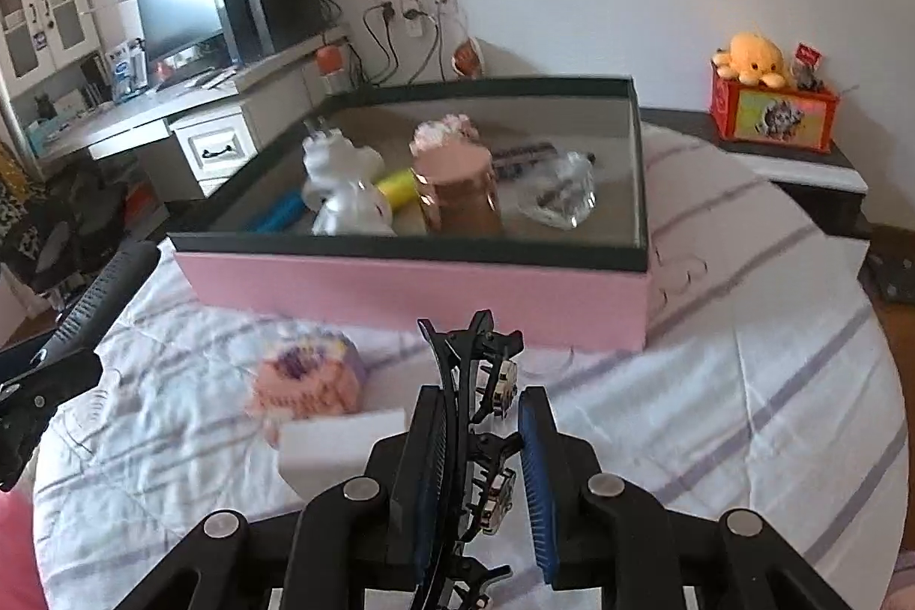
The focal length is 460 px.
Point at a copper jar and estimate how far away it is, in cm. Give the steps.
Position in the image: (456, 179)
Opposite edges: (420, 197), (495, 184)
Size in pixels = √((495 − 420)² + (197 − 184)²) = 76 px
Actual size ≈ 4.1 cm
Distance = focal length × actual size / size in pixels = 460 × 4.1 / 76 = 24.8 cm
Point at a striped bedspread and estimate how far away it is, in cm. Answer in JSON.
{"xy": [760, 396], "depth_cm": 16.7}
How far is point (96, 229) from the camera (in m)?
1.289
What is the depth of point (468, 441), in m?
0.100
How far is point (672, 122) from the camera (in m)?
1.105
